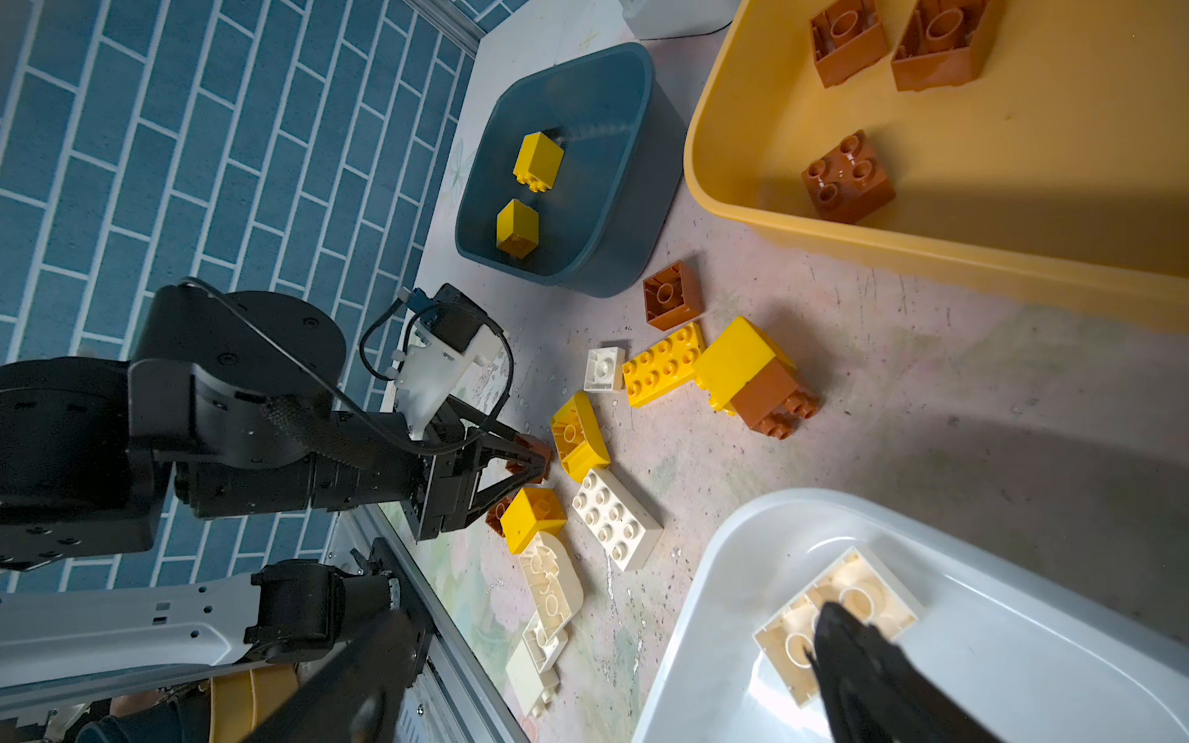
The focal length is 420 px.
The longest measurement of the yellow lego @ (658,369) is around sixty-three millimetres.
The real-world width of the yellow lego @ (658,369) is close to thirty-three millimetres.
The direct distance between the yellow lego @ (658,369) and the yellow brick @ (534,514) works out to one hundred forty-one millimetres.
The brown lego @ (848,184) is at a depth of two hundred ten millimetres.
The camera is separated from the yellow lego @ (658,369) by two hundred eighty-nine millimetres.
